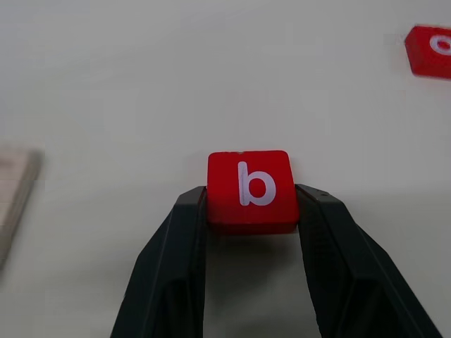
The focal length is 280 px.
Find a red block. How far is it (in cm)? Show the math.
Pixel: (251, 191)
Opposite edges: (207, 194), (295, 191)
Size in pixels = sqrt((295 - 207)^2 + (194 - 191)^2) = 88 px
Physical size: about 3.0 cm
Distance from the camera = focal length * physical size / size in pixels = 280 * 3.0 / 88 = 9.5 cm
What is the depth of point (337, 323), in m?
0.067
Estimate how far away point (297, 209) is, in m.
0.091
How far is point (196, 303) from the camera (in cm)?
6.4
